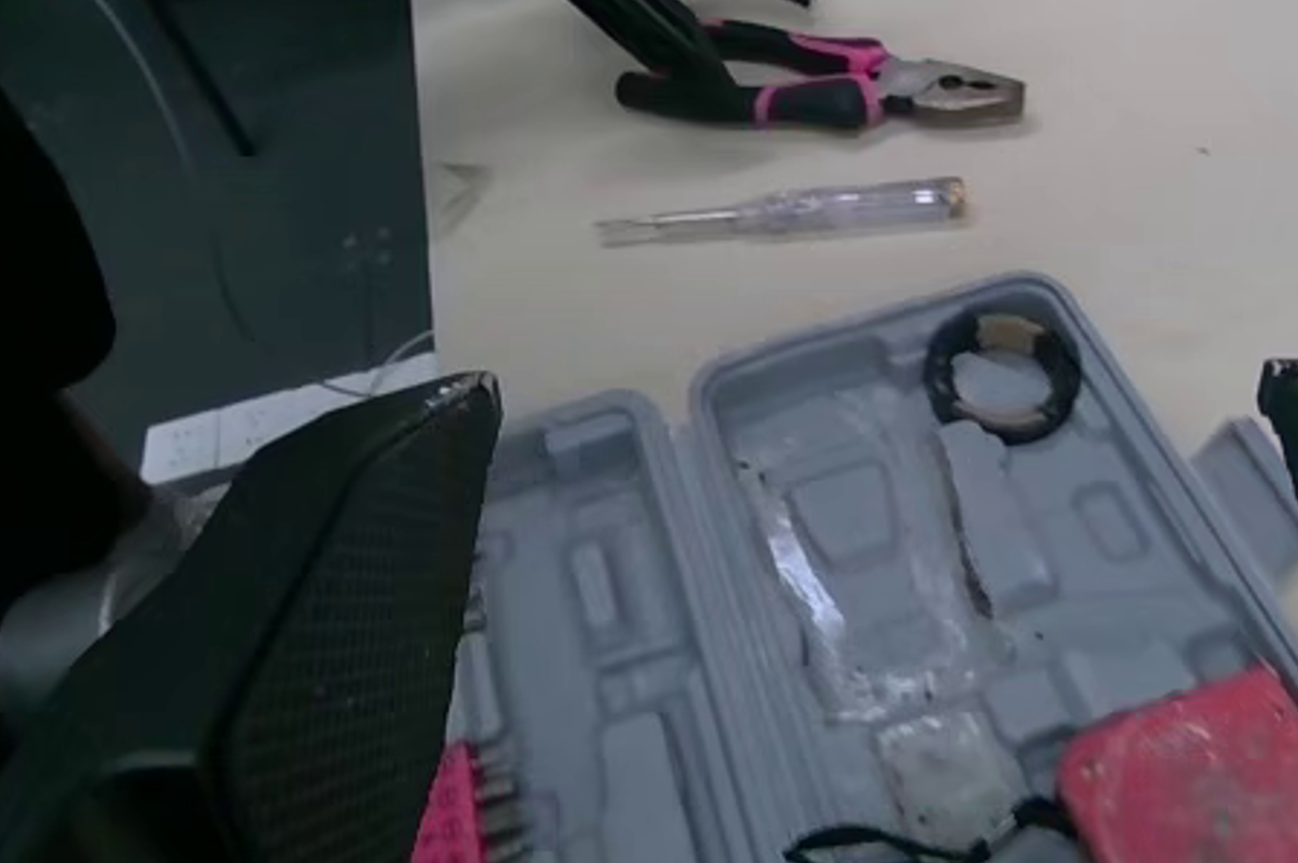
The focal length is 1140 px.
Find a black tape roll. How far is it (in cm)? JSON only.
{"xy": [980, 331], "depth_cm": 35.1}
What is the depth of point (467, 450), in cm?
9.4
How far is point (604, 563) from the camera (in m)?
0.31
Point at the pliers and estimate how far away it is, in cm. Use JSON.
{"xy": [859, 85], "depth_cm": 42.5}
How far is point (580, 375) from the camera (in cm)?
37.0
